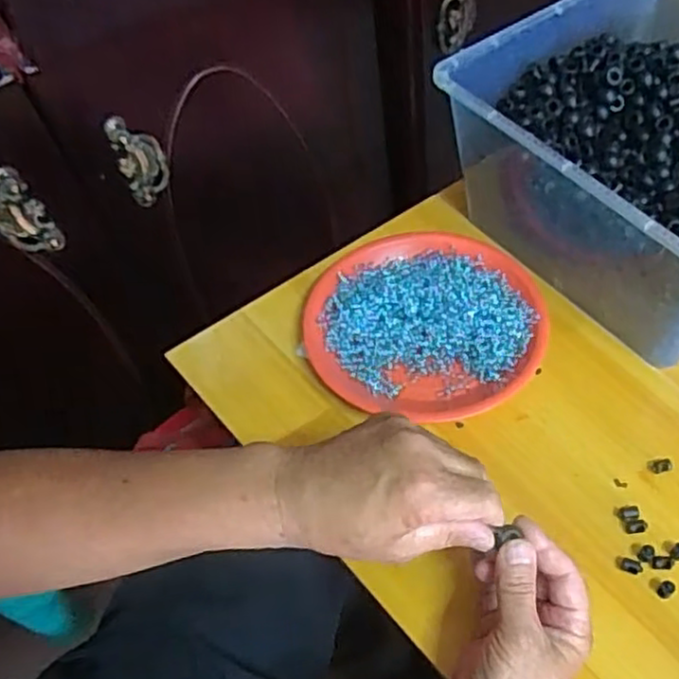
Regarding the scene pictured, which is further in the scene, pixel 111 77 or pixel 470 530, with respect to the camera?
pixel 111 77

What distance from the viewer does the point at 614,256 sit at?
521 mm

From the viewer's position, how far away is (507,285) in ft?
1.953

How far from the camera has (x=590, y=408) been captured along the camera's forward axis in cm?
53.3

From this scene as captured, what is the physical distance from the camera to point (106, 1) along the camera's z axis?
626 mm

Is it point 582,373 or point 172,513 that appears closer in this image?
point 172,513

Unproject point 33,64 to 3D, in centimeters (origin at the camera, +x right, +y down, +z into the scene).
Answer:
(-22.4, -20.0, 63.6)

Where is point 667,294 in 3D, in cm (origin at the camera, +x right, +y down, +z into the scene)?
(24.0, -3.1, 47.8)

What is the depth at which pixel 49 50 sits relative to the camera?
63.3cm

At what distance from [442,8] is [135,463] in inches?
23.07

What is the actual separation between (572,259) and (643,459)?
0.607 feet

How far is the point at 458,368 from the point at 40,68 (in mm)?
403

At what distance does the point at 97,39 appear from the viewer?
0.642 metres

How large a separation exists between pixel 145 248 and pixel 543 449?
0.524 meters

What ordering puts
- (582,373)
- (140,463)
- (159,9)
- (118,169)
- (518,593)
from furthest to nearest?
(118,169) > (159,9) > (582,373) > (140,463) > (518,593)

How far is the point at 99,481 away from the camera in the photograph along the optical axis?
1.315 ft

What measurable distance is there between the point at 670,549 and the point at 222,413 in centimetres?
36.4

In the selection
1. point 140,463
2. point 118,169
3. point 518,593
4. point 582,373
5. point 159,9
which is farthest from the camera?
point 118,169

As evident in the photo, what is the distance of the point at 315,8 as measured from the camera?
729 mm

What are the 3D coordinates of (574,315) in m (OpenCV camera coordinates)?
(0.210, -0.017, 0.591)

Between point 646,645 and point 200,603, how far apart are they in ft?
1.083

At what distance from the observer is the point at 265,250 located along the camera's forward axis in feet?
2.878

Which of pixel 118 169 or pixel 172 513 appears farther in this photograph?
pixel 118 169
